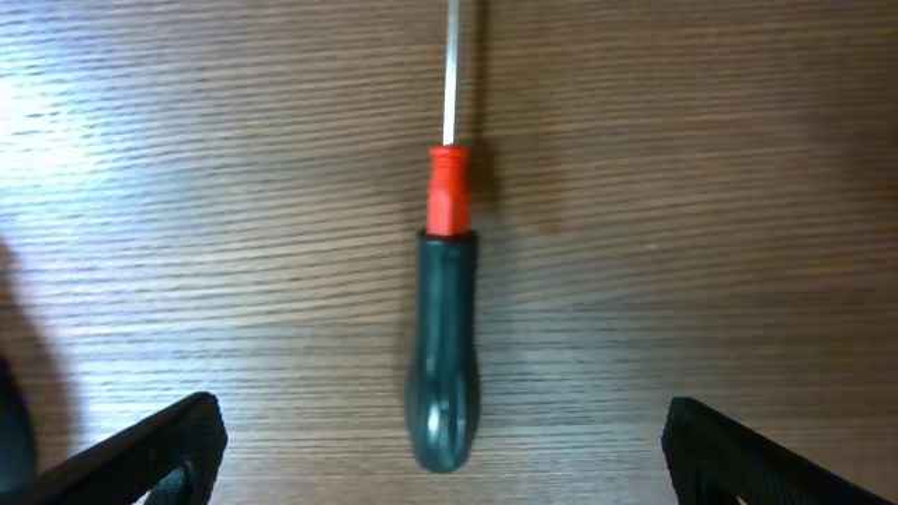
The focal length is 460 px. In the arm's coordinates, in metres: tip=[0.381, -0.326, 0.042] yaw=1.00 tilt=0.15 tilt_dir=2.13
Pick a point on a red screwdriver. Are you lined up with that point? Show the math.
Red screwdriver: at (444, 379)
Where the gripper would land: (436, 339)
Gap right in the image ≈ 0.002 m
Gap up in the image ≈ -0.013 m
Image right, in the arm's axes = (cos(yaw), sin(yaw)) = (cos(1.00), sin(1.00)) = (0.540, 0.841)
Image up, in the arm's axes = (-sin(yaw), cos(yaw)) = (-0.841, 0.540)
Move = gap right × image right + gap up × image up = 0.002 × (0.540, 0.841) + (-0.013) × (-0.841, 0.540) = (0.012, -0.005) m
New position = tip + move = (0.381, -0.326) + (0.012, -0.005) = (0.393, -0.331) m
Distance to move = √(0.012² + (-0.005)²) = 0.013 m
Lined up (within 0.02 m)? 0.013 < 0.02, so yes
